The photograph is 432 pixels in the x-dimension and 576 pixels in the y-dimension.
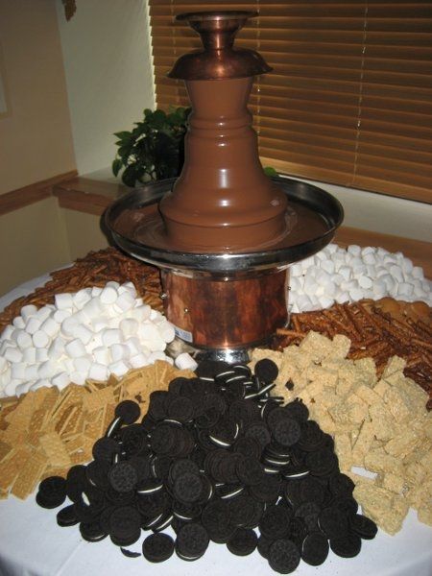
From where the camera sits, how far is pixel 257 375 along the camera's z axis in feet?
4.50

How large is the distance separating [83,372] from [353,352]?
72 cm

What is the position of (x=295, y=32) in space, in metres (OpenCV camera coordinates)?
(0.36, -1.17, 2.55)

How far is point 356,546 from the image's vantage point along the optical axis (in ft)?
3.45

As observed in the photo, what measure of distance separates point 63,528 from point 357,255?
4.17ft

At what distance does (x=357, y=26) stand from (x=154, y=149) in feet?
3.45

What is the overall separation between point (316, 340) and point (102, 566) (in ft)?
2.38

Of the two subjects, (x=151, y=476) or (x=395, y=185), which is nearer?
(x=151, y=476)

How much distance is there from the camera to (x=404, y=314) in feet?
5.54

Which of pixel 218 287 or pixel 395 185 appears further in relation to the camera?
pixel 395 185

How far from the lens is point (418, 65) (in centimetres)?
231

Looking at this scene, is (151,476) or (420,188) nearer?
(151,476)

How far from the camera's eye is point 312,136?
276 centimetres

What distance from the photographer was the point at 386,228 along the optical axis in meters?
2.53

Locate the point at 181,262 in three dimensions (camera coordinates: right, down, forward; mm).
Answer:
(-76, -57, 1244)

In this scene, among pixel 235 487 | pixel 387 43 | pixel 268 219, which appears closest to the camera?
pixel 235 487

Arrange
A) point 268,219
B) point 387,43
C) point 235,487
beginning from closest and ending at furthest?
point 235,487, point 268,219, point 387,43

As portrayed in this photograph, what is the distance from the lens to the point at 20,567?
41.9 inches

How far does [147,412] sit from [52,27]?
2335 mm

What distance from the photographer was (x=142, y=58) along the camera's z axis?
3.16 meters

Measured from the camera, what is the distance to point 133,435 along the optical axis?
123cm

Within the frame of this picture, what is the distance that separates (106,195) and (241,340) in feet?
5.79

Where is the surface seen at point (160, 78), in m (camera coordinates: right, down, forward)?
(-0.32, -1.20, 3.20)
